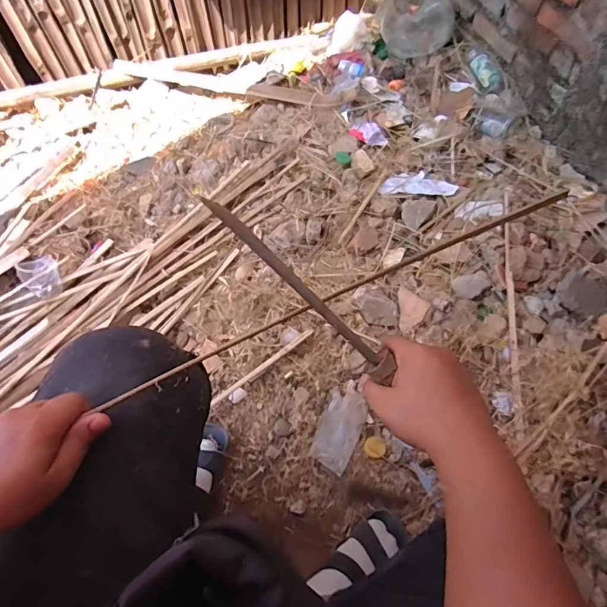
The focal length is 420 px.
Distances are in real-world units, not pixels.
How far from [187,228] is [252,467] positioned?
0.563 meters

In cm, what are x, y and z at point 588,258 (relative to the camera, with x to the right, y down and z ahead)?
(63.2, -9.9, 92.7)

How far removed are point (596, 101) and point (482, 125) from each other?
0.851ft

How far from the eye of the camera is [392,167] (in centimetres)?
111.2

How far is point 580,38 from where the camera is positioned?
0.973 meters

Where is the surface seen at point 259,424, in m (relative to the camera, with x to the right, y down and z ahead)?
(-0.085, 0.234, 0.808)

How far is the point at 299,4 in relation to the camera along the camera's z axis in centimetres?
133.0

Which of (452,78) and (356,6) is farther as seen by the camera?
(356,6)

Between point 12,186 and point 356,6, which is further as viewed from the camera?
point 356,6

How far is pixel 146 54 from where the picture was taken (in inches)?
49.46

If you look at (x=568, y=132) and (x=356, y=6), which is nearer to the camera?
(x=568, y=132)

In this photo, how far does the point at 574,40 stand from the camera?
0.989 m

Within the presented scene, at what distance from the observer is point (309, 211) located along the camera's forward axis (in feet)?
3.377

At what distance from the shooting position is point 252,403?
823 mm

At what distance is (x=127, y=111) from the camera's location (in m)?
1.226

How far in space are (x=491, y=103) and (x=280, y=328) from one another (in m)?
0.886

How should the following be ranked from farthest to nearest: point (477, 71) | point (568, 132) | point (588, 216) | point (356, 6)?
point (356, 6), point (477, 71), point (568, 132), point (588, 216)

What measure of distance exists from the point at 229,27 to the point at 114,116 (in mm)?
455

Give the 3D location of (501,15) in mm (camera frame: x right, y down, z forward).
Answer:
(562, -816, 1189)

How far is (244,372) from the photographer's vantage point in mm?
840

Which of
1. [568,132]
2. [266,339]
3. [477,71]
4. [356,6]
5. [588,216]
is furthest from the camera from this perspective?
[356,6]

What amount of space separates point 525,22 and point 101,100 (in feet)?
3.921

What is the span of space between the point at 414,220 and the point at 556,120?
1.682 ft
